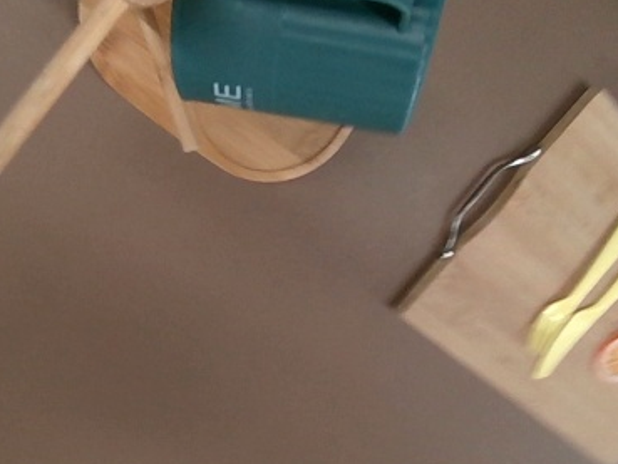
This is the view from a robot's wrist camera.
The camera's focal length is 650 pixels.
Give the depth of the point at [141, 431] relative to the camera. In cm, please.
About 56.4 centimetres
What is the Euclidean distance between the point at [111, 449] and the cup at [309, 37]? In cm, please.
About 45.4 centimetres
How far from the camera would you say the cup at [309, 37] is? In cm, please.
About 24.4 centimetres
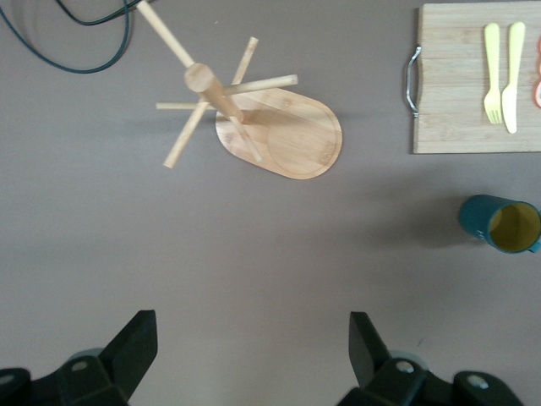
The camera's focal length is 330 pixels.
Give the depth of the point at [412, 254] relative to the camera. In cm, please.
About 60.2 centimetres
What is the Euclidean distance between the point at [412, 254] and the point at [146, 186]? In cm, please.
About 49.9 centimetres
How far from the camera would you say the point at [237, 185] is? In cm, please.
About 58.3 centimetres
